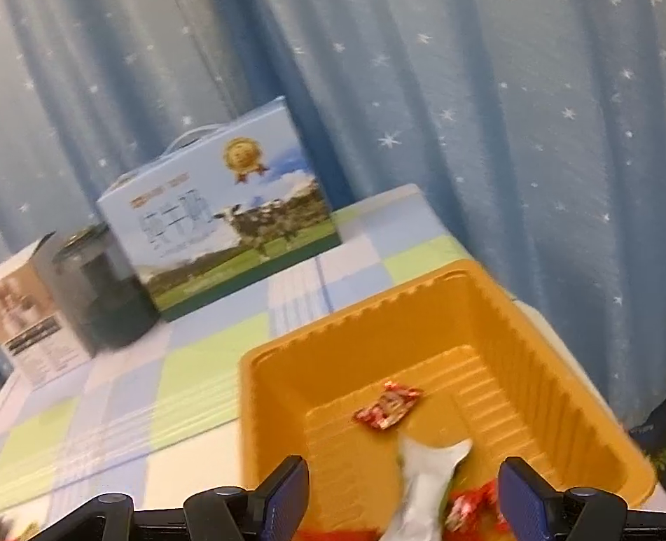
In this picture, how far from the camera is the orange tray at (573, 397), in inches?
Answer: ~10.7 inches
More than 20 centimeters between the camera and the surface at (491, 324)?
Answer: yes
